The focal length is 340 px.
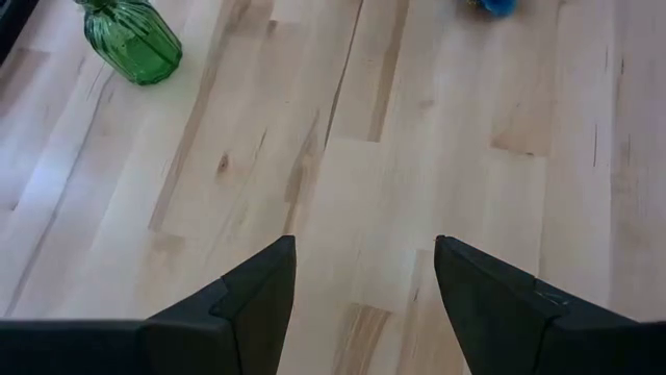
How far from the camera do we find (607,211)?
0.807ft

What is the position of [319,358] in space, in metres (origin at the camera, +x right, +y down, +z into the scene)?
(-0.011, 0.120, 0.238)

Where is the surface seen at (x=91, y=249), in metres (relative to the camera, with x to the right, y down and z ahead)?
(-0.206, 0.050, 0.280)

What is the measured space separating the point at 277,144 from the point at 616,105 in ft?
0.914

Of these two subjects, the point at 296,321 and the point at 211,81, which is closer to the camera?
the point at 296,321

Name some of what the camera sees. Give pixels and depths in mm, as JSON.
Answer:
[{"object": "green vase", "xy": [131, 42], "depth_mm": 284}]

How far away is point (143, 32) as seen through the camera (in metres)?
0.287

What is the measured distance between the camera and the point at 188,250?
0.272 meters

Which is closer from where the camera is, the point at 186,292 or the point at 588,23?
the point at 186,292

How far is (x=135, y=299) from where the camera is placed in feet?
0.868

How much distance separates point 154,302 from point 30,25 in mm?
341

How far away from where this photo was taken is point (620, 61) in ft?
0.914

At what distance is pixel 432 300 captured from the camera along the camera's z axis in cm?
24.1

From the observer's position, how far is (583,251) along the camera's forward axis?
9.44 inches

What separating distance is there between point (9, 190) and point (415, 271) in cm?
36.7

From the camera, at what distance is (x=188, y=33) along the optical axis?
33.7 centimetres

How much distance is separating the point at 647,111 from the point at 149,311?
422mm
